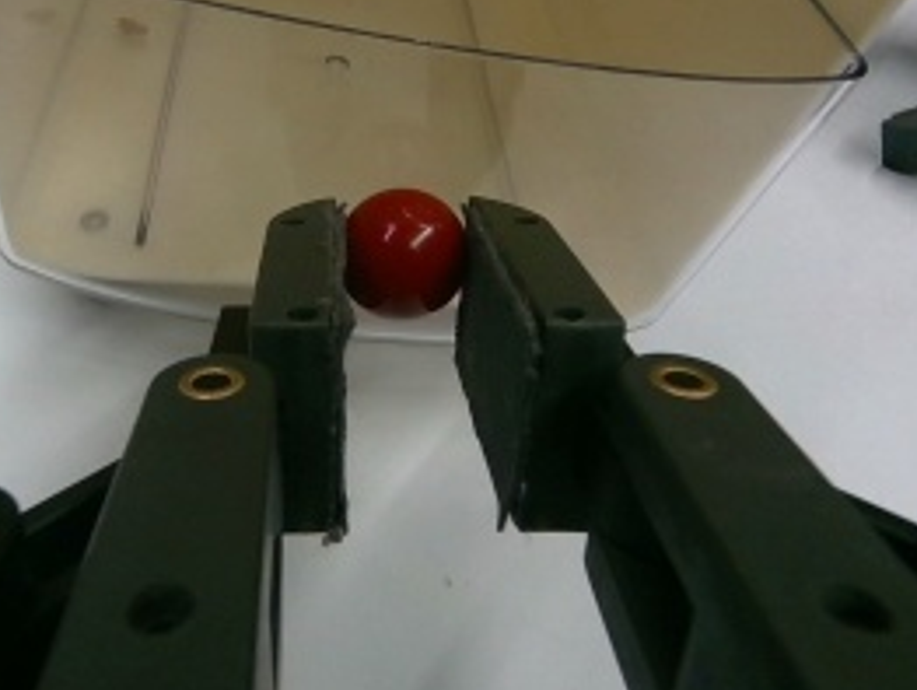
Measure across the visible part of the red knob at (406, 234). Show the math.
Real size: about 1.8 cm
Endpoints: (406, 190), (406, 316)
Size in pixels = 316 - 190 = 126 px
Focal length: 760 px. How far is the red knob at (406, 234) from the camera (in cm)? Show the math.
Distance = focal length * real size / size in pixels = 760 * 1.8 / 126 = 10.9 cm
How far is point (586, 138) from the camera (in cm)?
11.4
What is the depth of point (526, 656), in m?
0.125
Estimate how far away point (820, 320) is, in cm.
19.1
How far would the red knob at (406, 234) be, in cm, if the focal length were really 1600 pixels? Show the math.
Distance = focal length * real size / size in pixels = 1600 * 1.8 / 126 = 22.9 cm
